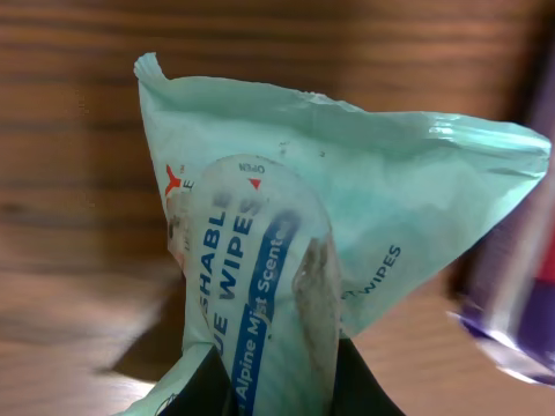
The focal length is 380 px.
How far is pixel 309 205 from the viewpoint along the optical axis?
0.076 metres

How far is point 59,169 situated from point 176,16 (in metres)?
0.052

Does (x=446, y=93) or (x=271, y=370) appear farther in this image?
(x=446, y=93)

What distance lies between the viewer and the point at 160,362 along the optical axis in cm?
11.7

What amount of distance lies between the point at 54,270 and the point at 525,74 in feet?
0.543

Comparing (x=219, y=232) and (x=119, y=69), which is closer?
(x=219, y=232)

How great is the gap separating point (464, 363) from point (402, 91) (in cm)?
10.7

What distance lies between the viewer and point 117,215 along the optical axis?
0.107 meters

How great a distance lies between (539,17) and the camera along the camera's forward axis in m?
0.129

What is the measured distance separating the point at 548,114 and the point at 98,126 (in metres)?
0.141

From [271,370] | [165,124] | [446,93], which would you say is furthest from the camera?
[446,93]

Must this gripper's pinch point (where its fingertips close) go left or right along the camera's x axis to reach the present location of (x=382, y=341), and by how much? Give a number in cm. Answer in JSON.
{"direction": "right", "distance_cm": 3.9}

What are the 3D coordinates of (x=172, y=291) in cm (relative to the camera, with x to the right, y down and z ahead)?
(-3.2, 2.6, 11.4)

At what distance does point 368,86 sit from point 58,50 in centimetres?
8.8

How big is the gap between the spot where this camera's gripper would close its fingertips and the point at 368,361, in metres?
0.056

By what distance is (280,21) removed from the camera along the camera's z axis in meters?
0.108

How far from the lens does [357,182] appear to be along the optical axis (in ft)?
0.343

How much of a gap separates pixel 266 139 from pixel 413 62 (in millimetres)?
58

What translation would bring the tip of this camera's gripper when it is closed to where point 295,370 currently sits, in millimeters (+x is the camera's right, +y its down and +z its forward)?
(5, -5, -28)

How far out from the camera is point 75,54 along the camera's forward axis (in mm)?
98

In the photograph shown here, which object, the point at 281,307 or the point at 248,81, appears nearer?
the point at 281,307

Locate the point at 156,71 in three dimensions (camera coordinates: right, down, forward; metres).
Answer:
(-0.033, -0.037, 0.101)

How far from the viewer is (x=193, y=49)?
4.10 inches

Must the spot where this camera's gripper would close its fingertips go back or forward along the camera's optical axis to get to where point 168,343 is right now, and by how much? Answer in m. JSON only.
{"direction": "forward", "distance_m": 0.021}

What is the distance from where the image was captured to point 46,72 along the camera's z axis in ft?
0.317

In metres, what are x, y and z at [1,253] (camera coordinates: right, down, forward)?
(-0.076, 0.013, 0.101)

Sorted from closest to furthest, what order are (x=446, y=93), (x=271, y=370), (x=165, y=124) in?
(x=271, y=370) → (x=165, y=124) → (x=446, y=93)
